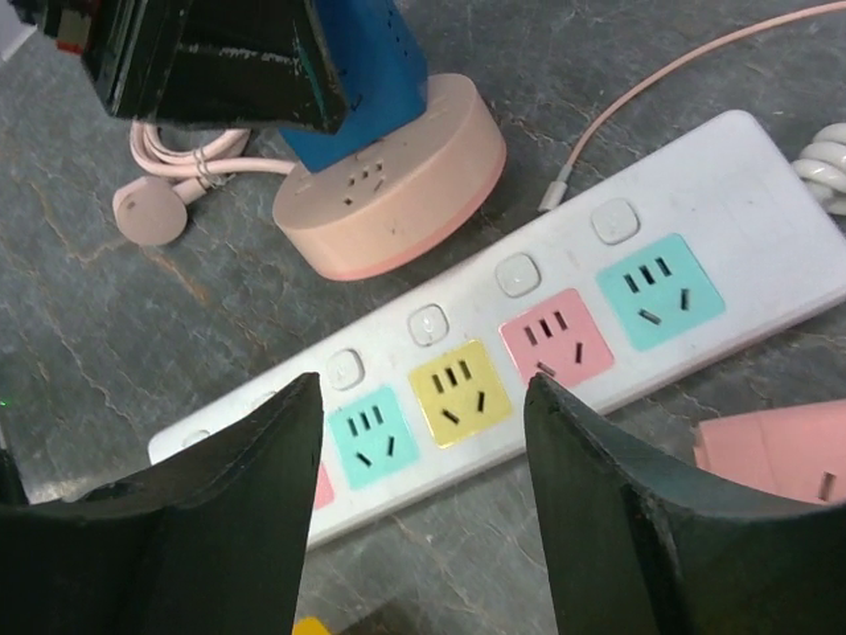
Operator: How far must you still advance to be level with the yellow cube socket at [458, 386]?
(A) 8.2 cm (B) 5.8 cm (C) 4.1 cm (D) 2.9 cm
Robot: C
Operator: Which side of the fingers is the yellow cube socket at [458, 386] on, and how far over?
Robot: 1.3 cm right
